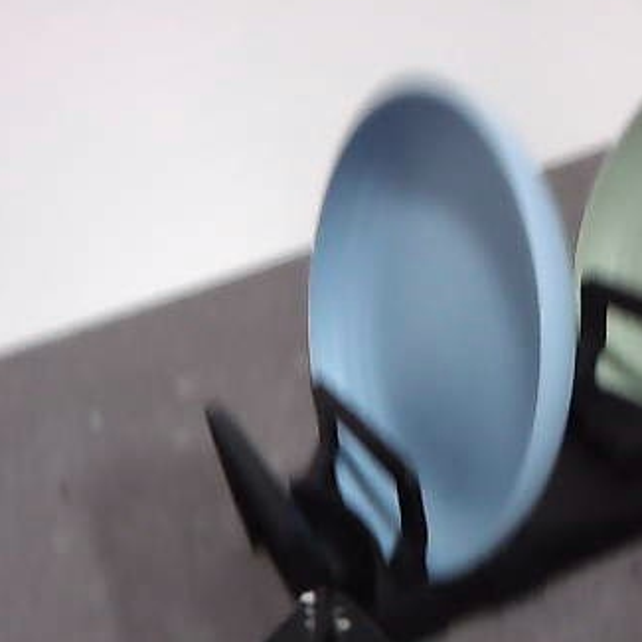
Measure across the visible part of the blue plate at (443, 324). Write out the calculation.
Physical size ≈ 18.2 cm
Edge pixels: (441, 87), (441, 577)
Size in pixels = 577 − 87 = 490 px
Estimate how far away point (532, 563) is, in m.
0.363
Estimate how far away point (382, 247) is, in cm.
41.5
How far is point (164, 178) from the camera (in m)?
0.740
